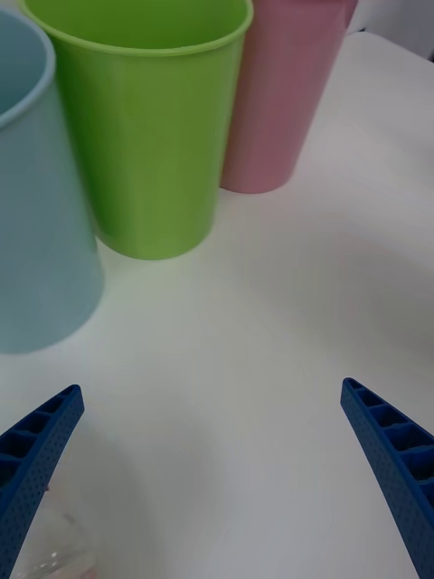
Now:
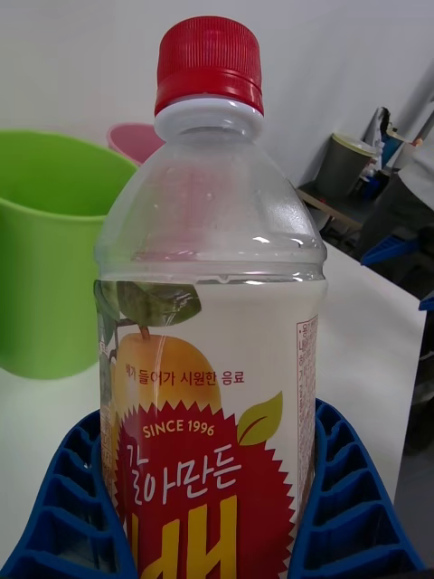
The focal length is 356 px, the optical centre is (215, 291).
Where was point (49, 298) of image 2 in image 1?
[139, 167]
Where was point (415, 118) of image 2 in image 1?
out of view
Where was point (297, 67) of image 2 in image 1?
out of view
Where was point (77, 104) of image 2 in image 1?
out of view
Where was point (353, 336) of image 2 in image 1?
out of view
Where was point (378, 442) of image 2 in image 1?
out of view
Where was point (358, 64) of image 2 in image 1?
out of view
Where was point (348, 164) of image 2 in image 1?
out of view
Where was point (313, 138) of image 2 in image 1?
out of view
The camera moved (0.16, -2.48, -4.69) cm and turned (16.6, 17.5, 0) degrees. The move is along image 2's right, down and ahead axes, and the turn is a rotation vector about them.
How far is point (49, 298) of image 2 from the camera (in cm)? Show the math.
In image 1: (139, 167)
Lens distortion: small
With the camera's turn undone = (139, 167) rotated by (-16.6, -17.5, 0) degrees = (21, 268)
Parallax in y = 268 − 298 = -30 px
Pixels from centre = 268 − 291 = -23 px
Depth = (focal length × move down − pixels from centre × move ahead) ÷ parallax = (356 × (-2.48) − (-23) × (-4.69)) ÷ (-30) = (-882.88 − 107.87) ÷ (-30) = -990.75 ÷ (-30) = 33.0 cm
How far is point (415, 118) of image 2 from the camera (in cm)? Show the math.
In image 1: out of view, so can't triangulate
Depth by eye ≈ 298.8 cm
